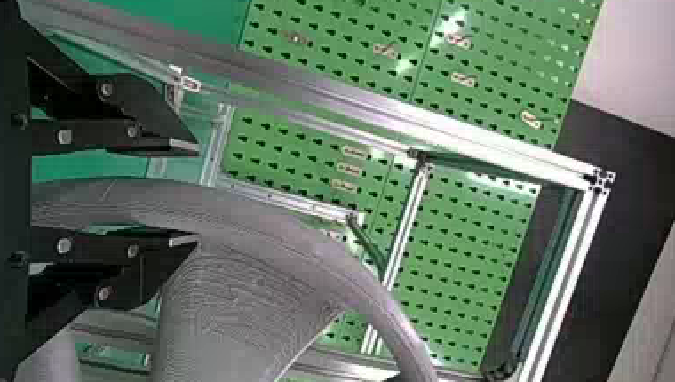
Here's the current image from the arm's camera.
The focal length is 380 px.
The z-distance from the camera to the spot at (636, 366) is 1.445 metres.
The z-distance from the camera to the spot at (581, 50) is 1.156 metres.
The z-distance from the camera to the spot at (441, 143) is 0.272 metres.
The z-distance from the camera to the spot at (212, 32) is 0.772 metres.
